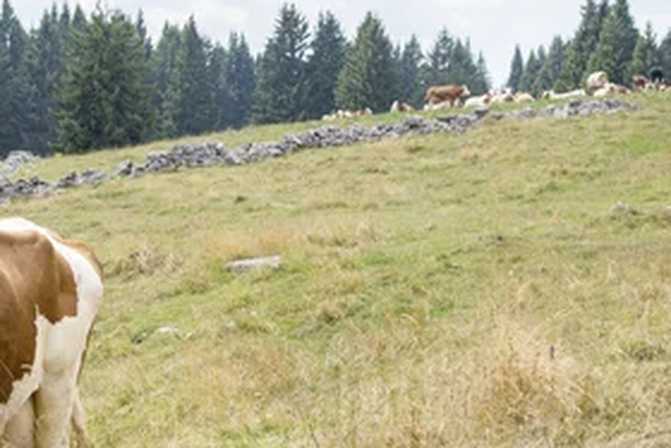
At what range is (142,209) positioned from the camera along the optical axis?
21.8 metres

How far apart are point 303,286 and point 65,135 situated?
47666 mm

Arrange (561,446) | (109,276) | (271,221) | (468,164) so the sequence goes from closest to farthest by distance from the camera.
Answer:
(561,446)
(109,276)
(271,221)
(468,164)

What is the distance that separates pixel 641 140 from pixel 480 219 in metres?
9.87

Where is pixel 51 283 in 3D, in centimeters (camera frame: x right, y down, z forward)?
(-207, 44, 661)

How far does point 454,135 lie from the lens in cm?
2953

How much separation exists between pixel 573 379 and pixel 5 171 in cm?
2769

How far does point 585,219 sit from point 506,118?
1864cm

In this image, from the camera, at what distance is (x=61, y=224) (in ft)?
68.7

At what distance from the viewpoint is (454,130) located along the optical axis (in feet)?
103

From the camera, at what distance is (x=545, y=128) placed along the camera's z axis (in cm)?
2817

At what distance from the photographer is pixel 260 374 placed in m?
8.13

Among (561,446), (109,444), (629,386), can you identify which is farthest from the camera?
(109,444)

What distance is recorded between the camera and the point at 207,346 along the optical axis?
9.97 m

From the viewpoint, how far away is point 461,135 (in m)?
29.1

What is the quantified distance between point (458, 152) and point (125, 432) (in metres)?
18.9

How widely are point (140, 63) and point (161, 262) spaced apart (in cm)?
4583

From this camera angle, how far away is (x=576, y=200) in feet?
60.1

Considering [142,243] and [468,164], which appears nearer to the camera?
[142,243]

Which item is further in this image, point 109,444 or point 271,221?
point 271,221

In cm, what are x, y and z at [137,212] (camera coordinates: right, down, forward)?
(-464, -28, 2153)

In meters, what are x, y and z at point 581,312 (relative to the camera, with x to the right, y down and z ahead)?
(2.25, 0.83, 8.95)

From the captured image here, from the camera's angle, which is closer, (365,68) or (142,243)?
(142,243)
